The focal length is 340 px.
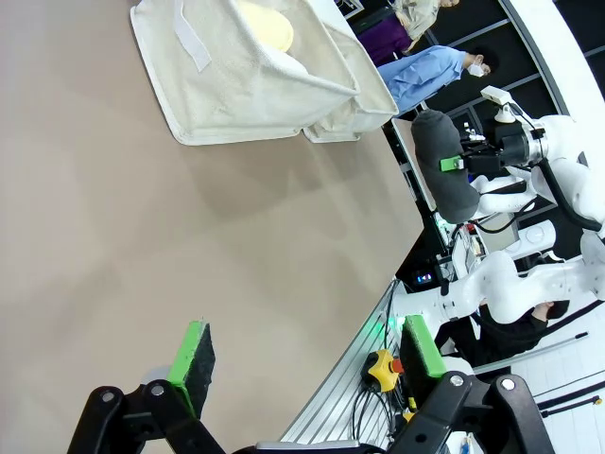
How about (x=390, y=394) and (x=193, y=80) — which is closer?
(x=193, y=80)

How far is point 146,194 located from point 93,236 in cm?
7.3

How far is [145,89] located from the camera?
0.329 m

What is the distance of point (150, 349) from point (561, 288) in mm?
924

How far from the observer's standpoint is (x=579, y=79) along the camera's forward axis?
9.272 feet

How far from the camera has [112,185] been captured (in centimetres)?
26.5

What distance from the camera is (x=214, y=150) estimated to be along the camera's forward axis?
0.392 metres

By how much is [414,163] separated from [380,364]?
1.490 metres

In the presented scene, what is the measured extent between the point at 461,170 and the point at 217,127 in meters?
0.406

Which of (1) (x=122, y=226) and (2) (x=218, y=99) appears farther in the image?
(2) (x=218, y=99)

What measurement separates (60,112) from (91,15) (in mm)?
154

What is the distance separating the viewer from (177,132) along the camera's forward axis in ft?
1.129

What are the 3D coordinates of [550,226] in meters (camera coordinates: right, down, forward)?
(3.188, -0.079, 3.585)

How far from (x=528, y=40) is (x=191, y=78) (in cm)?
460.7

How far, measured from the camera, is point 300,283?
440mm

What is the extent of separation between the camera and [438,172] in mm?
546

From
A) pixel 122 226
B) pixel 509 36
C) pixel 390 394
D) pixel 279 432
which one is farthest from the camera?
pixel 509 36

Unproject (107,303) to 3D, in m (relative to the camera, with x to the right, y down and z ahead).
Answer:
(-0.149, 0.054, 0.229)

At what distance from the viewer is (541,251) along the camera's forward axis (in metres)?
3.728

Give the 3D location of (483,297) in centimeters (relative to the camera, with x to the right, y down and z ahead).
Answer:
(51.4, 18.4, 86.7)

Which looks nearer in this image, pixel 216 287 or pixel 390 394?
pixel 216 287

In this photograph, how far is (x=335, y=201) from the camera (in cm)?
60.5

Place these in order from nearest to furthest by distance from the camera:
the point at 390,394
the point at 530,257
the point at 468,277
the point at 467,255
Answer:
the point at 390,394 → the point at 468,277 → the point at 467,255 → the point at 530,257
